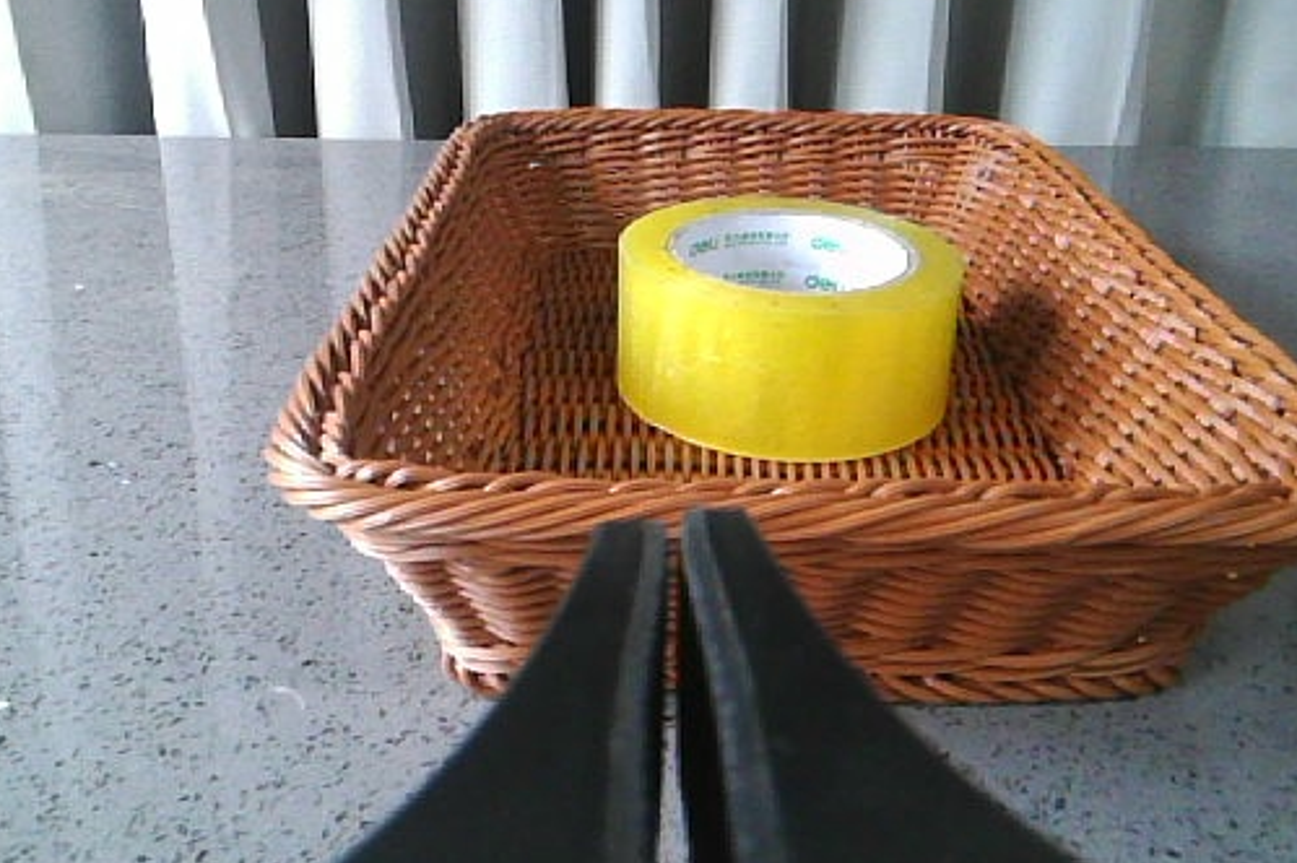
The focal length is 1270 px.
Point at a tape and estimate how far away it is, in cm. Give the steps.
Pixel: (786, 331)
Endpoints: (621, 313), (952, 344)
Size in pixels = √((952 - 621)² + (344 - 313)²) = 332 px
Real size ≈ 10.3 cm
Distance from the camera = focal length · real size / size in pixels = 1270 · 10.3 / 332 = 39.4 cm
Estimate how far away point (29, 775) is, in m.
0.274
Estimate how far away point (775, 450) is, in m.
0.378
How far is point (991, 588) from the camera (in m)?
0.273
